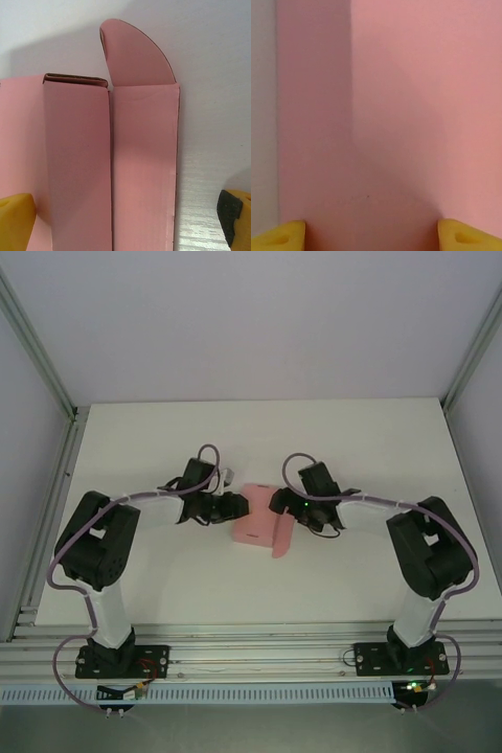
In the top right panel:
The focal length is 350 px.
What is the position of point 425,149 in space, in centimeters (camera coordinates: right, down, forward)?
(1.3, 0.6, 9.0)

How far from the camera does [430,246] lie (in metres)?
0.093

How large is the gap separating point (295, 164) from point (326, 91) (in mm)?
24

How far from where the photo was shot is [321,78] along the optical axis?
3.25 inches

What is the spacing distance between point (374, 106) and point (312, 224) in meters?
0.034

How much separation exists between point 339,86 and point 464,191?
0.050 metres

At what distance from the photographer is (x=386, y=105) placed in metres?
0.081

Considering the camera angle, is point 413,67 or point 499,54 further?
point 499,54

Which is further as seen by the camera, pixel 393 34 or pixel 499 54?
pixel 499 54

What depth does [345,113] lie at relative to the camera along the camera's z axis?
7.7 centimetres

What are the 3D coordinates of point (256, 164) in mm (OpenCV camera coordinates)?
(-34, 11, 98)

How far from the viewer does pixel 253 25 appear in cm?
9.4

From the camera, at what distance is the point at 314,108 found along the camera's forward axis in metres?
0.085

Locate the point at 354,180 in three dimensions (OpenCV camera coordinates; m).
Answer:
(-0.005, 0.012, 0.077)

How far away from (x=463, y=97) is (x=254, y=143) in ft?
0.199

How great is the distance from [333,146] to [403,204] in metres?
0.023

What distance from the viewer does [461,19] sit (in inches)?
3.81

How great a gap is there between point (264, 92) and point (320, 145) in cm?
2.7

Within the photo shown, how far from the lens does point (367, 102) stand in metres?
0.078

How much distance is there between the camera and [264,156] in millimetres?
99
